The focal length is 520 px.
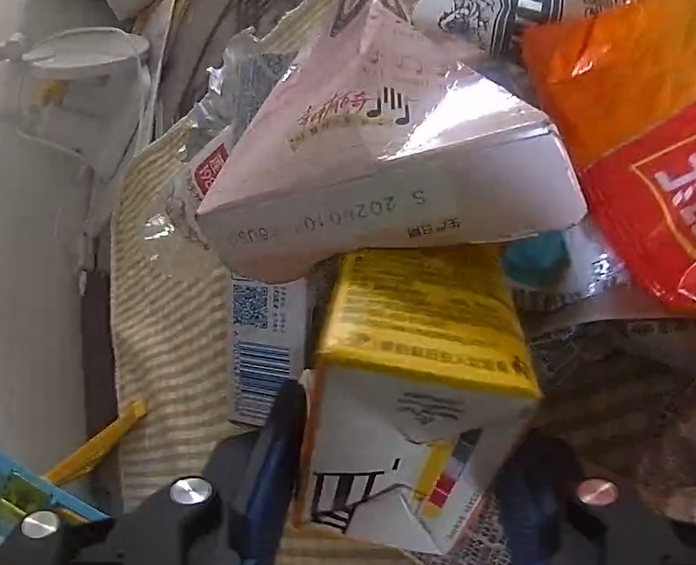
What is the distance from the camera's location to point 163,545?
0.067 meters

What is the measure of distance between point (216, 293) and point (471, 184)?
1.002 ft

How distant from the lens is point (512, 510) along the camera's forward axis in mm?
82

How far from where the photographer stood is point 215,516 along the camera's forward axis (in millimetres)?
78

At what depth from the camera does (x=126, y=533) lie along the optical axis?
69 mm

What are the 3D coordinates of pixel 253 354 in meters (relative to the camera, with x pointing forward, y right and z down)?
(0.224, -0.042, 0.032)

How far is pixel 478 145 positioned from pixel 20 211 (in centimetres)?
64.3

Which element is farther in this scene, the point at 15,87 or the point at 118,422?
the point at 15,87

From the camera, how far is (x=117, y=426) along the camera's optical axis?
16.54 inches

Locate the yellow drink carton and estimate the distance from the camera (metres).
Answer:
[424,365], 0.080 metres

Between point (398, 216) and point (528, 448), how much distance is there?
0.052 metres

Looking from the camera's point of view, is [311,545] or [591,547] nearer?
[591,547]

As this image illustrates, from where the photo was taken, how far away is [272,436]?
0.318 feet

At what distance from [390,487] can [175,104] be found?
1.733ft

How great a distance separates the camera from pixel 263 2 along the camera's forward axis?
17.31 inches

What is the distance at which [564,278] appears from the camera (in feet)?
0.453

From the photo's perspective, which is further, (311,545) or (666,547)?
(311,545)

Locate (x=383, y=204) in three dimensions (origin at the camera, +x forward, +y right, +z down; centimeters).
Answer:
(10.0, 0.7, -1.5)
